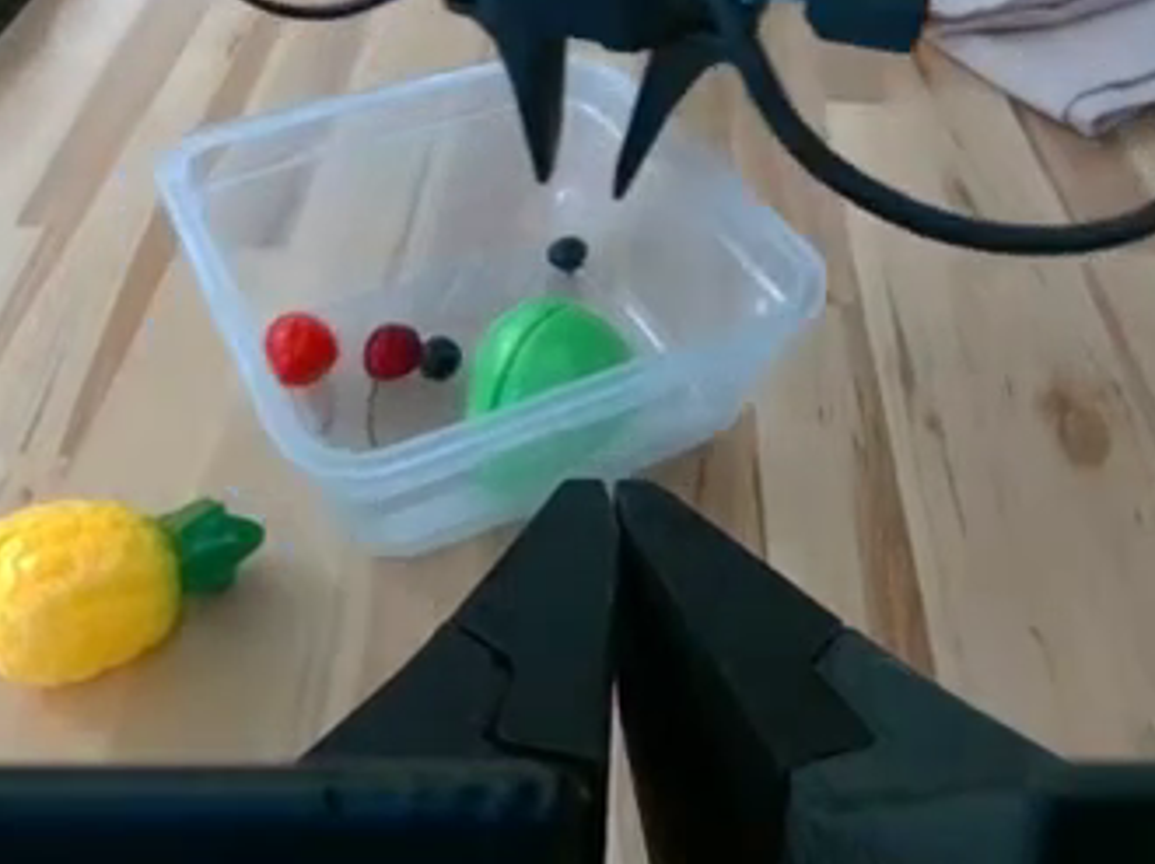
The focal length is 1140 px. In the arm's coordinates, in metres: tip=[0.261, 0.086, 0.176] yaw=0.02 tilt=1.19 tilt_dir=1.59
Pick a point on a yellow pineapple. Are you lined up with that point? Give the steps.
Yellow pineapple: at (82, 589)
Spot straight below the gripper: below the image
Gap right in the image ≈ -0.125 m
Gap up in the image ≈ 0.106 m
Image right, in the arm's axes = (cos(yaw), sin(yaw)) = (cos(0.02), sin(0.02)) = (1.000, 0.020)
Image up, in the arm's axes = (-sin(yaw), cos(yaw)) = (-0.020, 1.000)
Move = gap right × image right + gap up × image up = -0.125 × (1.000, 0.020) + 0.106 × (-0.020, 1.000) = (-0.127, 0.103) m
Target = tip + move = (0.261, 0.086) + (-0.127, 0.103) = (0.134, 0.189) m
Distance to move = √((-0.127)² + 0.103²) = 0.164 m
Lined up (within 0.02 m)? 0.164 ≥ 0.02, so no
